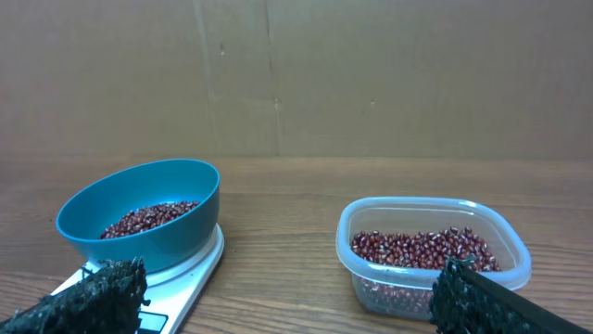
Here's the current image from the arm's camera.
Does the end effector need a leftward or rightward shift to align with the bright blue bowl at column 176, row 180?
Left.

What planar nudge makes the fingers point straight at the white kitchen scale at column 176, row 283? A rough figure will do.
Left 12 cm, down 17 cm.

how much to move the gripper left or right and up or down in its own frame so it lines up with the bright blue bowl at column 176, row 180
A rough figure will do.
Left 16 cm, down 12 cm.

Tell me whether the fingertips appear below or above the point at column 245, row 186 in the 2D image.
Below.

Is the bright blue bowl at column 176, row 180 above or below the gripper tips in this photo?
Above.

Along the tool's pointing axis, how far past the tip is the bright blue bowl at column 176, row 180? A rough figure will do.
29 cm.

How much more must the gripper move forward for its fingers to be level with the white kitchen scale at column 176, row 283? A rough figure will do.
16 cm.

